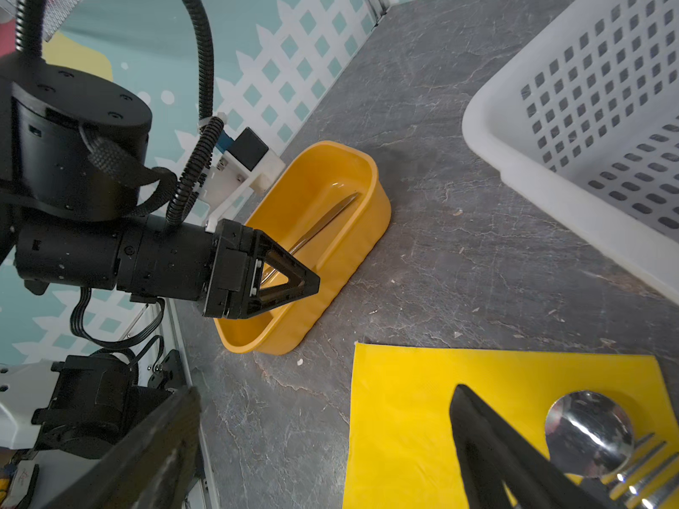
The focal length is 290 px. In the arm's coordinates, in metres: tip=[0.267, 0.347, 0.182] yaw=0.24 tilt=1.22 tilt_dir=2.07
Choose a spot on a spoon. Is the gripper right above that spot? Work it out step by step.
Spoon: at (588, 429)
Going straight down, the gripper lands at: (456, 447)
Offset right in the picture ≈ 0.078 m
Offset up in the picture ≈ 0.003 m
Picture right, in the arm's axes = (cos(yaw), sin(yaw)) = (cos(0.24), sin(0.24)) = (0.971, 0.238)
Picture up, in the arm's axes = (-sin(yaw), cos(yaw)) = (-0.238, 0.971)
Move = offset right * picture right + offset up * picture up = 0.078 * (0.971, 0.238) + 0.003 * (-0.238, 0.971) = (0.075, 0.021) m
Goal = tip + move = (0.267, 0.347) + (0.075, 0.021) = (0.342, 0.368) m
Length of the move = sqrt(0.075^2 + 0.021^2) = 0.078 m
Lined up (within 0.02 m)? 0.078 >= 0.02, so no
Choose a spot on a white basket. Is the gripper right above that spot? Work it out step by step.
White basket: at (584, 177)
Going straight down, the gripper lands at: (456, 447)
Offset right in the picture ≈ 0.148 m
Offset up in the picture ≈ 0.156 m
Picture right, in the arm's axes = (cos(yaw), sin(yaw)) = (cos(0.24), sin(0.24)) = (0.971, 0.238)
Picture up, in the arm's axes = (-sin(yaw), cos(yaw)) = (-0.238, 0.971)
Move = offset right * picture right + offset up * picture up = 0.148 * (0.971, 0.238) + 0.156 * (-0.238, 0.971) = (0.107, 0.187) m
Goal = tip + move = (0.267, 0.347) + (0.107, 0.187) = (0.374, 0.534) m
Length of the move = sqrt(0.107^2 + 0.187^2) = 0.215 m
Lined up (within 0.02 m)? 0.215 >= 0.02, so no
